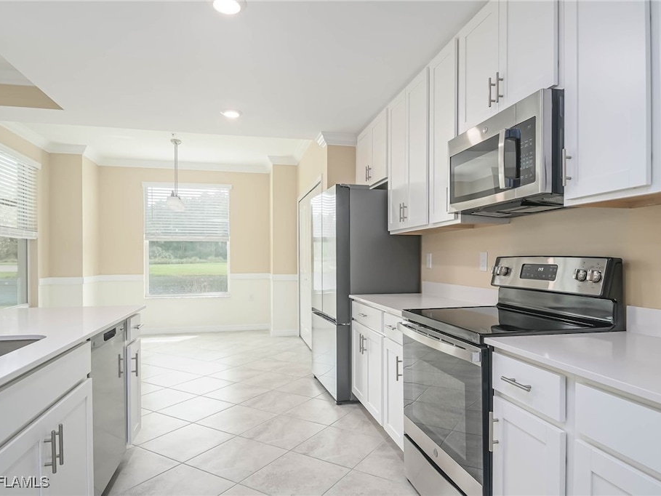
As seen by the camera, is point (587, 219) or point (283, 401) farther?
point (283, 401)

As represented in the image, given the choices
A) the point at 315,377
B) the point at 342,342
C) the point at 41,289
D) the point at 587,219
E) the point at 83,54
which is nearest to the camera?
the point at 587,219

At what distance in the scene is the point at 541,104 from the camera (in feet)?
5.09

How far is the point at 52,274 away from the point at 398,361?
16.7 ft

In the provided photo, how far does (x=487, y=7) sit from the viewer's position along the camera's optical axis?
197cm

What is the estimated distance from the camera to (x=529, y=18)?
168 centimetres

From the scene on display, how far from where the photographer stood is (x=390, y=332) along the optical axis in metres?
2.52

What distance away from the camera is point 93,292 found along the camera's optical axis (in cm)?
612

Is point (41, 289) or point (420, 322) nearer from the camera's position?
point (420, 322)

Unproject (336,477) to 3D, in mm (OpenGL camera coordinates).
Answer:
(33, -1241, -2254)

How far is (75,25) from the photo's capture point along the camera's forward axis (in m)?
2.23

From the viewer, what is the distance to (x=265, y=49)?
2472 millimetres

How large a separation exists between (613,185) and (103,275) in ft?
21.8

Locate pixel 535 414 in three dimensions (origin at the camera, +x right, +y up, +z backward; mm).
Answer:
(649, -525, -1301)

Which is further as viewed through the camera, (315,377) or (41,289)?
(41,289)

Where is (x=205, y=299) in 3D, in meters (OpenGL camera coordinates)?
(-1.97, -0.81, -6.63)

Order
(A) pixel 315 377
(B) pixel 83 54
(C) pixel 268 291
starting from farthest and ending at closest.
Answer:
(C) pixel 268 291, (A) pixel 315 377, (B) pixel 83 54

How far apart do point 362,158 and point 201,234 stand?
3.63 m

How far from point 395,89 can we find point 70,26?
203cm

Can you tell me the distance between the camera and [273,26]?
223 cm

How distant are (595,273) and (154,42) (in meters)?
2.54

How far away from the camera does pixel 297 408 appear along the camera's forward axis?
3.29 meters

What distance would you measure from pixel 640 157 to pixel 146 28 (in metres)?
2.36
